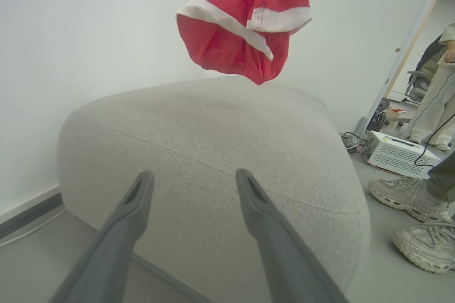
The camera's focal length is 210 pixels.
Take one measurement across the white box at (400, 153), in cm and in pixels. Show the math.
True size ≈ 18.8 cm
Opposite edges: (394, 173), (404, 140)
Apparent size = √((404 - 394)² + (173 - 140)²) = 34 px
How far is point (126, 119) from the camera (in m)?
0.354
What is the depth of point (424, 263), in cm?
56.1
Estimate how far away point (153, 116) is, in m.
0.359
